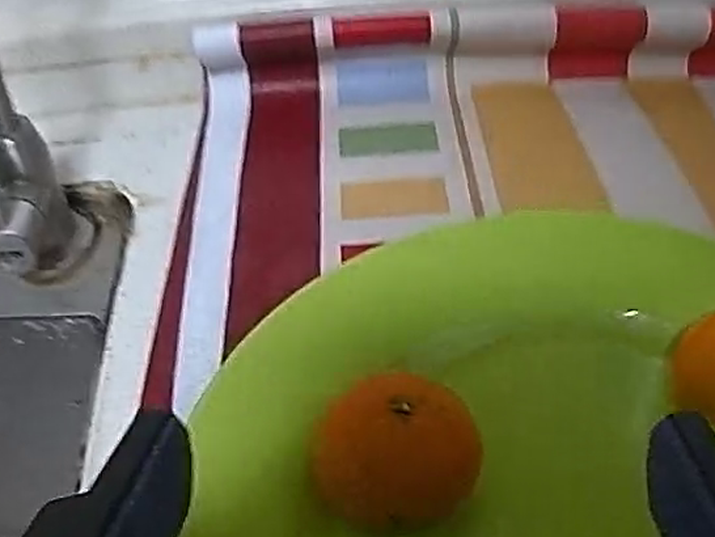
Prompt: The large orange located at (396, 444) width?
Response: Around 1.6 inches

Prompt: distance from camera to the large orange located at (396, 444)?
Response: Around 7.2 inches

